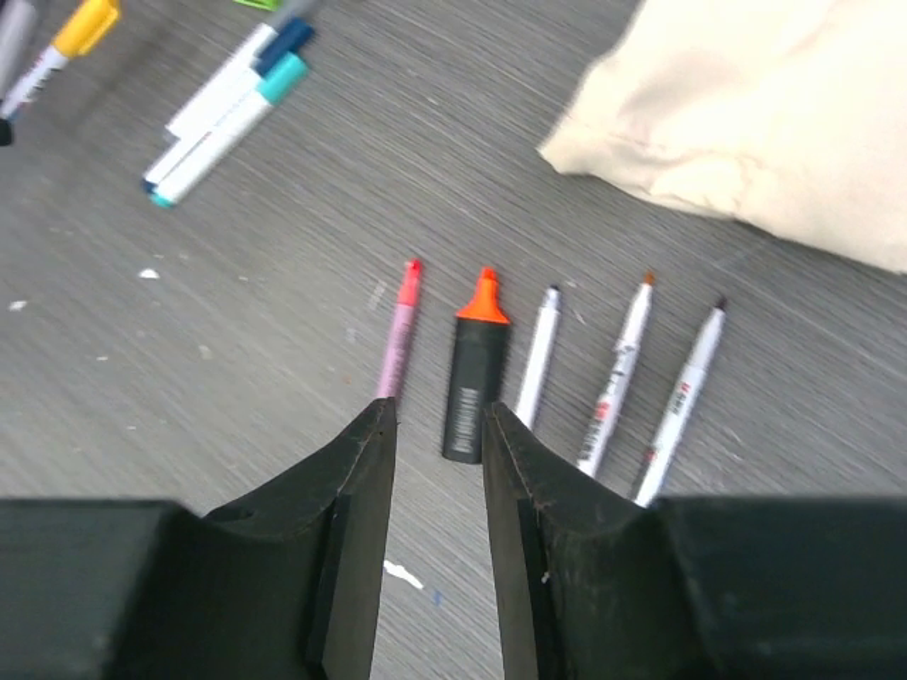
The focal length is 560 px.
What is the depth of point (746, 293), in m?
0.264
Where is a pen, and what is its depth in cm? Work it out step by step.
Position in the image: (483, 326)
Opposite edges: (466, 463), (489, 269)
Span in the image = sqrt((489 - 466)**2 + (463 - 269)**2) = 195 px
Physical span ~ 9.9 cm
Depth = focal length * physical span / span in the image = 560 * 9.9 / 195 = 28.4 cm
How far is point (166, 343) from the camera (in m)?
0.342
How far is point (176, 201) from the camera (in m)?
0.341
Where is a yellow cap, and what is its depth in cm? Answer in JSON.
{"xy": [82, 34], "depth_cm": 28.6}
